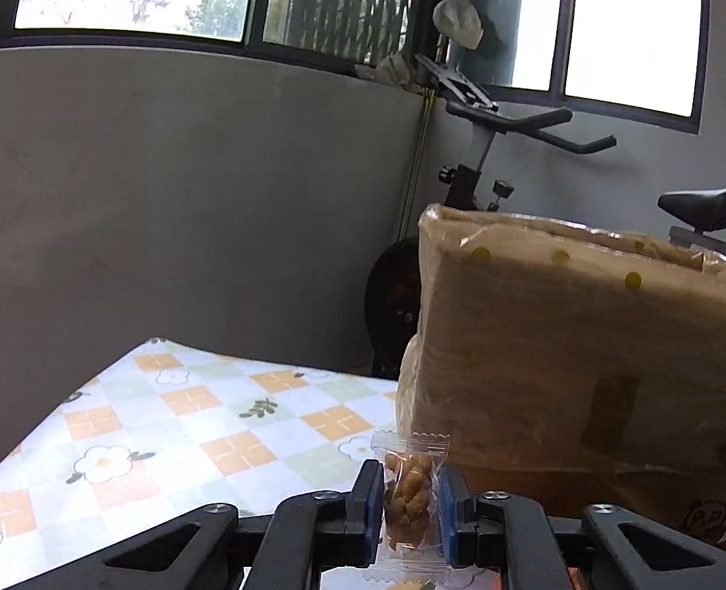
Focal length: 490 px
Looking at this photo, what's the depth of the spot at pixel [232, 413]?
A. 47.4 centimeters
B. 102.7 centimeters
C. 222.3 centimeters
A

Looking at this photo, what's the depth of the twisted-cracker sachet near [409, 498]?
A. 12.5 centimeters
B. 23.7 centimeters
A

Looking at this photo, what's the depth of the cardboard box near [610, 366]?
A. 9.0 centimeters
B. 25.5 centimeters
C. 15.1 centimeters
B

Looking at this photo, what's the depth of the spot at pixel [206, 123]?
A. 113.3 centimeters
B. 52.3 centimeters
A

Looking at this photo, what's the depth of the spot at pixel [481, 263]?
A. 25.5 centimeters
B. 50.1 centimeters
A

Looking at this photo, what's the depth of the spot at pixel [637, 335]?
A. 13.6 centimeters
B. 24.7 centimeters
B

